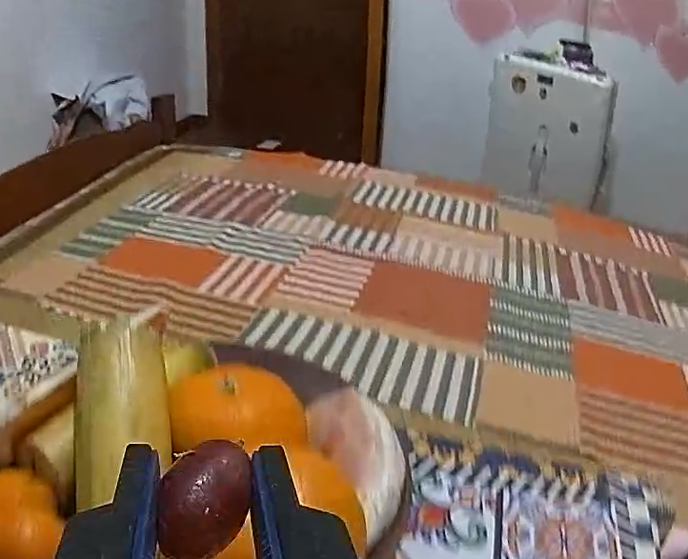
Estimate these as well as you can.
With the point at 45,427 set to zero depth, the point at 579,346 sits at 55 cm.
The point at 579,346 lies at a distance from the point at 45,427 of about 71 cm.
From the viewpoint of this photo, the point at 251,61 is 270 cm away.
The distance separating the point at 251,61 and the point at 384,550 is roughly 278 cm.
